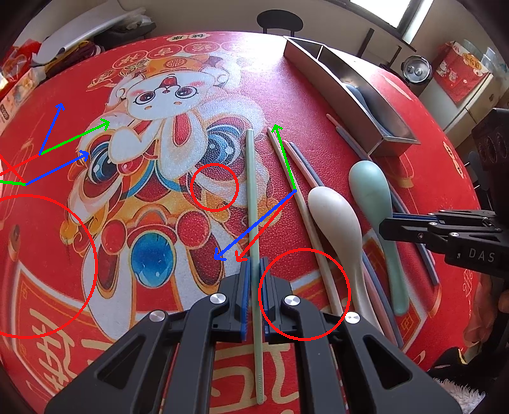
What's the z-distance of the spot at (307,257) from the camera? 5.4 inches.
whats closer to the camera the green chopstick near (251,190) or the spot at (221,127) The green chopstick near (251,190).
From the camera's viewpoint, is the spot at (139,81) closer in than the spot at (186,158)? No.
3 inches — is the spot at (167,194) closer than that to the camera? No.
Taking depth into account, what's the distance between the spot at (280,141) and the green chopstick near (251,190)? 2.6 inches.
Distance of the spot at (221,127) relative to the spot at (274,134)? 2.0 inches.
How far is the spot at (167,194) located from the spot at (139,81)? 8.3 inches.
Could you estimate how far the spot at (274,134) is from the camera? 7.0 inches.
